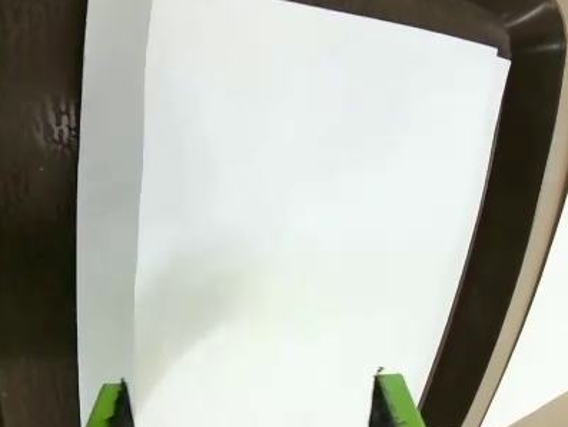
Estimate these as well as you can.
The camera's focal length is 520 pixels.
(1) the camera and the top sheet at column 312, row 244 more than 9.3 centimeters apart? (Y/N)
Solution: Y
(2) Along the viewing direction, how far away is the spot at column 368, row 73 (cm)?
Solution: That's 20.6 centimeters.
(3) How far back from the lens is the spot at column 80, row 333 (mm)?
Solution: It's 173 millimeters away.
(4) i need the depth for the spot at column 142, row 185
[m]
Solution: It's roughly 0.169 meters from the lens.
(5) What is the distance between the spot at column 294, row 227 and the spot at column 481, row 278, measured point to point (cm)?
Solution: approx 14.0 centimeters
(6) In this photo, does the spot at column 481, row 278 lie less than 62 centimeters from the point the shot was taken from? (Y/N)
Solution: Y
